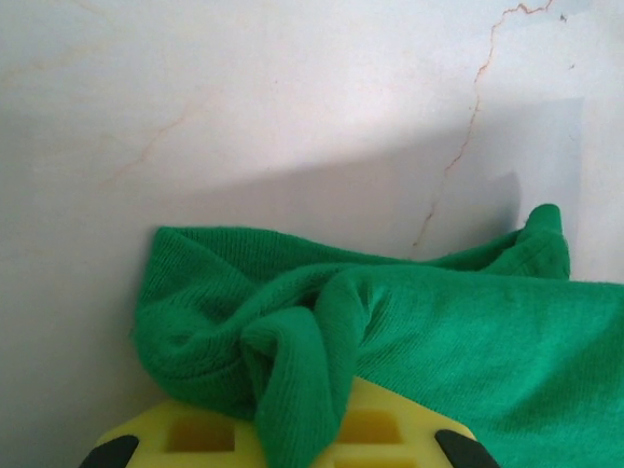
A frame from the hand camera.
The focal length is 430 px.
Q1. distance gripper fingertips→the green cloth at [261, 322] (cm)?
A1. Distance is 3.4 cm.

